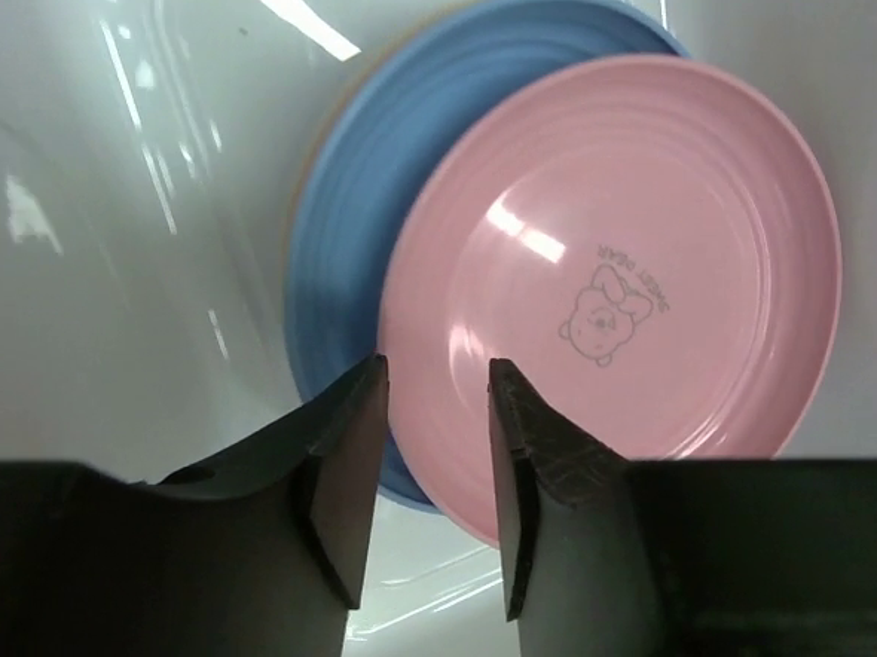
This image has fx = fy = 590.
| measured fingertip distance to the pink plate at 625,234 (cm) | 11.3 |
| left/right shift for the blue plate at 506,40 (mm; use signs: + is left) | -20 |
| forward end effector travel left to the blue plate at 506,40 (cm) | 10.3 |
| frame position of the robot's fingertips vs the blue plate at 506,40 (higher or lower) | lower |
